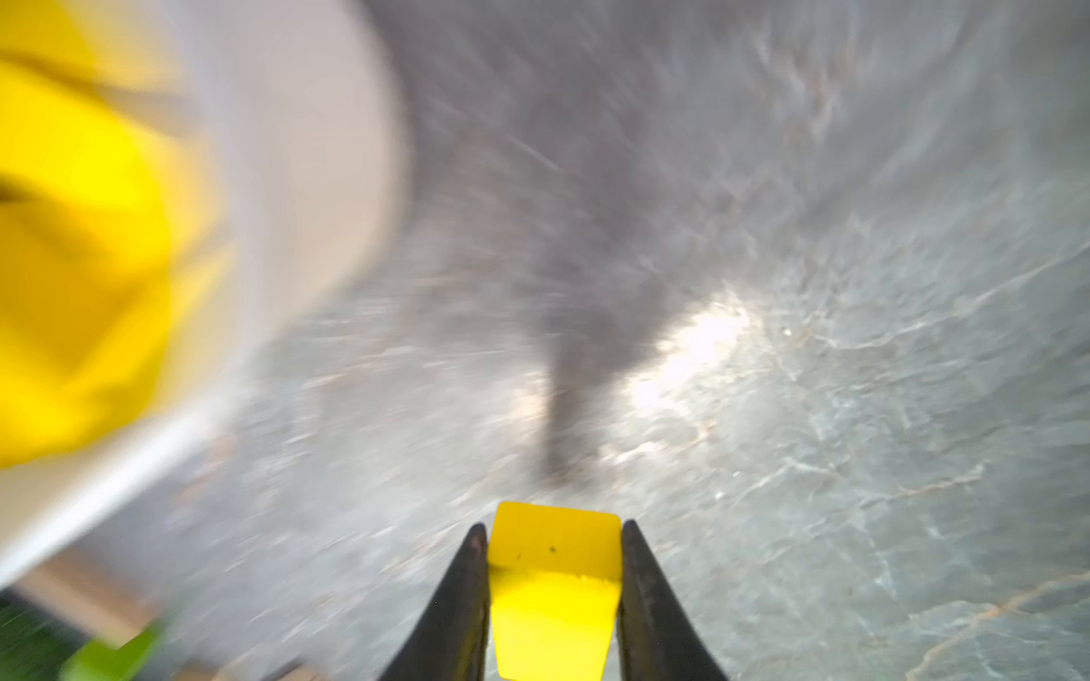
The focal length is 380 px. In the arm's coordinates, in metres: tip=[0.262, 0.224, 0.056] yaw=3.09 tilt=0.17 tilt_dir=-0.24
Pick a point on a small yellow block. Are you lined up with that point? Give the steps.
Small yellow block: at (554, 549)
Spot straight below the gripper: (549, 549)
Gap right in the image ≈ 0.002 m
Gap up in the image ≈ 0.011 m
Image right, in the arm's axes = (cos(yaw), sin(yaw)) = (cos(3.09), sin(3.09)) = (-0.999, 0.052)
Image up, in the arm's axes = (-sin(yaw), cos(yaw)) = (-0.052, -0.999)
Move = gap right · image right + gap up · image up = 0.002 · (-0.999, 0.052) + 0.011 · (-0.052, -0.999) = (-0.003, -0.011) m
Target = tip + move = (0.262, 0.224) + (-0.003, -0.011) = (0.259, 0.213) m
Length of the move = √((-0.003)² + (-0.011)²) = 0.011 m
Lined up (within 0.02 m)? 0.011 < 0.02, so yes
